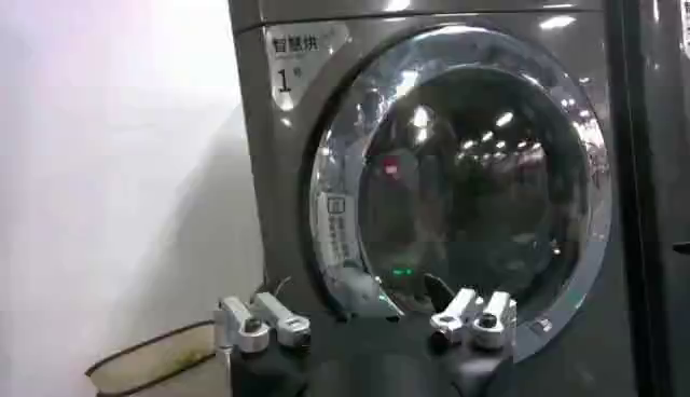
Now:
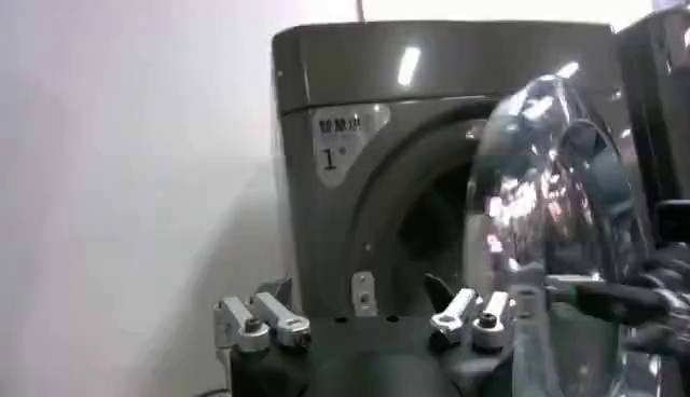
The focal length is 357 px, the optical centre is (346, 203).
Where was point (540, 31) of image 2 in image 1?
out of view
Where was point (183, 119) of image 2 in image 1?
[152, 54]
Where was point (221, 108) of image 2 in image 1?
[192, 42]
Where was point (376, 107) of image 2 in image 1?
[333, 25]
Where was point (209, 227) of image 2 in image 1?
[186, 167]
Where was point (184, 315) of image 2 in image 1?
[166, 254]
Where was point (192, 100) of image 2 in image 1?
[160, 33]
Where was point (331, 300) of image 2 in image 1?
[288, 224]
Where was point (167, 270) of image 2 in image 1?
[146, 210]
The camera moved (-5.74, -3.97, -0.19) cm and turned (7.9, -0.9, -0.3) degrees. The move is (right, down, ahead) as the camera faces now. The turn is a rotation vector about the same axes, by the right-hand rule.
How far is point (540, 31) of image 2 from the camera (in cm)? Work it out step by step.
Same point in image 1: out of view, so can't triangulate
Estimated depth ≈ 65.9 cm
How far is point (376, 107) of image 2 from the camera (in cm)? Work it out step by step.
Same point in image 1: (333, 25)
Lens distortion: small
Without the rotation = (333, 25) rotated by (-7.9, 0.9, 0.3) degrees = (340, 83)
Parallax in x = 340 − 376 = -36 px
Pixels from centre = 340 − 346 = -6 px
Depth = (focal length × move right − pixels from centre × move ahead) / parallax = (357 × (-5.74) − (-6) × (-0.19)) / (-36) = (-2049.18 − 1.14) / (-36) = -2050.32 / (-36) = 57.0 cm
